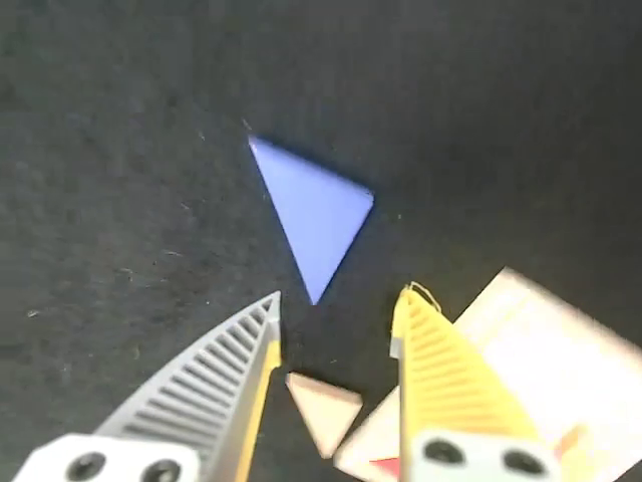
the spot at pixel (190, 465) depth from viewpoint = 7.1 cm
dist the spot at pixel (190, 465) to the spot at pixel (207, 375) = 2.5 cm
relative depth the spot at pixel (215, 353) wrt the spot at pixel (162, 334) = -9.7 cm
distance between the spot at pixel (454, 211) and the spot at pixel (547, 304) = 6.1 cm
